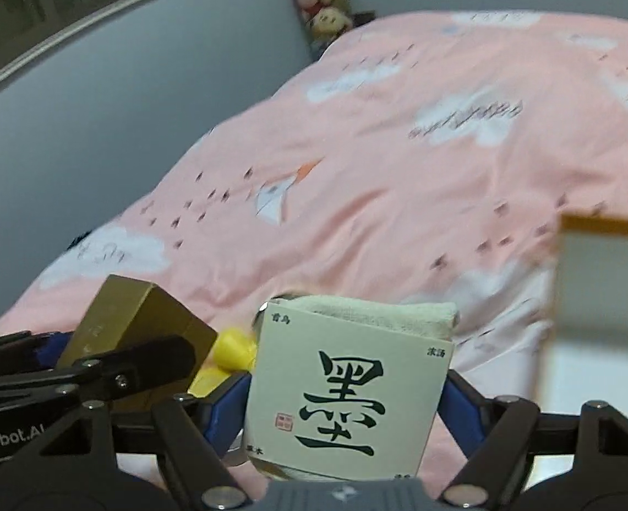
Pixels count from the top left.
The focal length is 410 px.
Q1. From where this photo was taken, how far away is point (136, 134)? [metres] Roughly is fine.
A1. 1.41 metres.

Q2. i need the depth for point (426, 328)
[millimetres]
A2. 131 millimetres.

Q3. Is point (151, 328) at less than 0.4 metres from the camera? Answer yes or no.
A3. Yes.

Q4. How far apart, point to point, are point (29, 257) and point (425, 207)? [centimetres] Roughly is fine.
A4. 130 centimetres.

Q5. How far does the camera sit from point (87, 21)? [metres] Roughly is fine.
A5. 1.11 metres.

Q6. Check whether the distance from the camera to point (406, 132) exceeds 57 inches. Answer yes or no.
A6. No.

